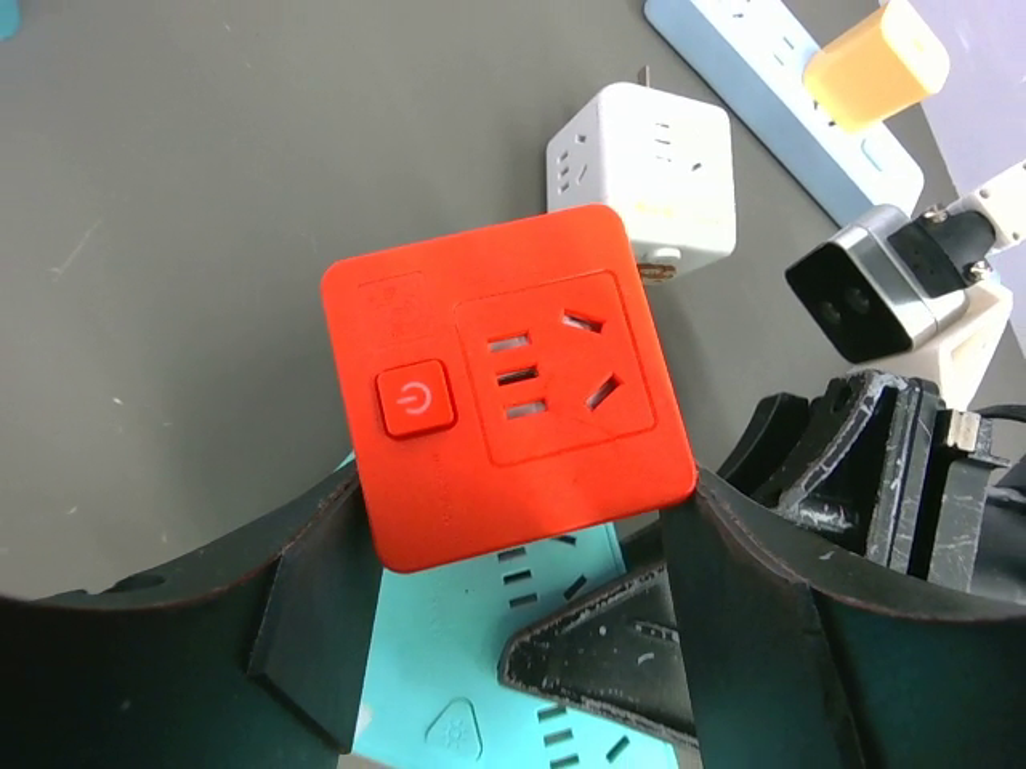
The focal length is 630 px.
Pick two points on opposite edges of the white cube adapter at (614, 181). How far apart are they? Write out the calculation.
True span ≈ 7.2 cm
Edge pixels: (547, 181), (733, 181)
Span in the image = 733 - 547 = 186 px
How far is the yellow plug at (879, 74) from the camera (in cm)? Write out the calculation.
True span ≈ 4.2 cm
Edge pixels: (850, 31), (902, 107)
Span in the image = √((902 - 850)² + (107 - 31)²) = 92 px
Depth = focal length × true span / span in the image = 630 × 4.2 / 92 = 28.8 cm
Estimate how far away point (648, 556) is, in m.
0.19
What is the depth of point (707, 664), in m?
0.11
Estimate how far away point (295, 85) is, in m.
0.23
